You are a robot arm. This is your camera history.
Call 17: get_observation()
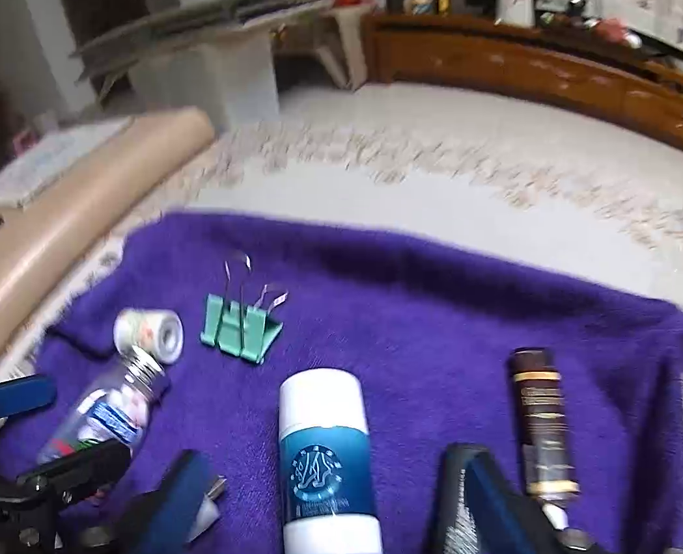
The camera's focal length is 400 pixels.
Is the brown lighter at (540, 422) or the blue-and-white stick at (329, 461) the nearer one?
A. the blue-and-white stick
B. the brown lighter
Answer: A
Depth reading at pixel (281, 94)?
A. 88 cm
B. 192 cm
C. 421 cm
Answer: B
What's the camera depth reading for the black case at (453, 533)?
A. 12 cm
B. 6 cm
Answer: A
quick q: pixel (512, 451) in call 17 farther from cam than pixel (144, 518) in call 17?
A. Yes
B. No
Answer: A
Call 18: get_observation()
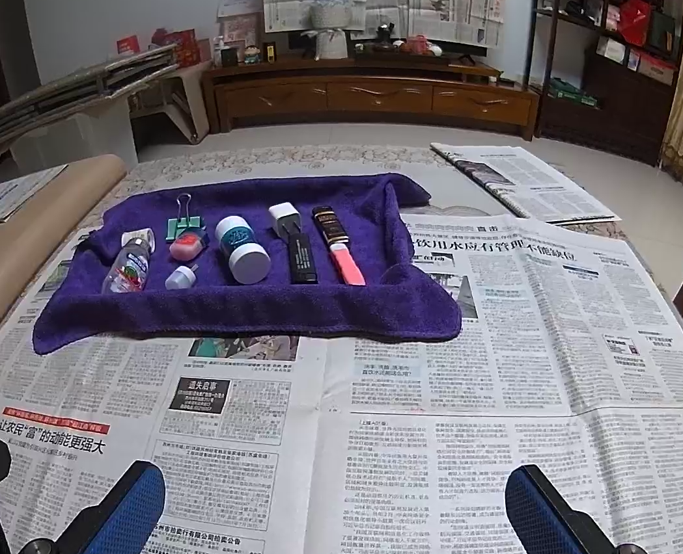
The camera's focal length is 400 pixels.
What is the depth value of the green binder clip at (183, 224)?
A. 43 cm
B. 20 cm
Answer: A
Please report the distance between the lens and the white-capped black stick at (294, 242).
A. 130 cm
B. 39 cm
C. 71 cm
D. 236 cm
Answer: B
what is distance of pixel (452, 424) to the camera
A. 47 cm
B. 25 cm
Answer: B
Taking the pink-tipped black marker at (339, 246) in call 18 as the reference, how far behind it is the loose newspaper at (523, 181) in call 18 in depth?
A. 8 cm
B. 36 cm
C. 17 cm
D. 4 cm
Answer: C
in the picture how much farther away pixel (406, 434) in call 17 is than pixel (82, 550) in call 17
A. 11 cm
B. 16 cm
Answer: A
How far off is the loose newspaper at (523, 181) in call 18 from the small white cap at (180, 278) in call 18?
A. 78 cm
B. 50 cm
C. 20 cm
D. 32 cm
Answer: B
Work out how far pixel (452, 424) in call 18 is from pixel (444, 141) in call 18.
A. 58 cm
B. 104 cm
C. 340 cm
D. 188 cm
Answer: D
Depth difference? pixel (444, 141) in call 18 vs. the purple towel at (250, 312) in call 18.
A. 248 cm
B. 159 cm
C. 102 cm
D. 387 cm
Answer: B
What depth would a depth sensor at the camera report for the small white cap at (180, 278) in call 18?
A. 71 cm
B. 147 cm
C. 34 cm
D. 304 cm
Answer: C
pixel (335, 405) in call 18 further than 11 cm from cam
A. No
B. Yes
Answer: B
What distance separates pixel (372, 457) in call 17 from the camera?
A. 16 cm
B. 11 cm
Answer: A
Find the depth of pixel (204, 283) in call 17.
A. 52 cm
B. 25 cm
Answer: B
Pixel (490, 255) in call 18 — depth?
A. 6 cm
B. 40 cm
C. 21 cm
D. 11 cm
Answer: B
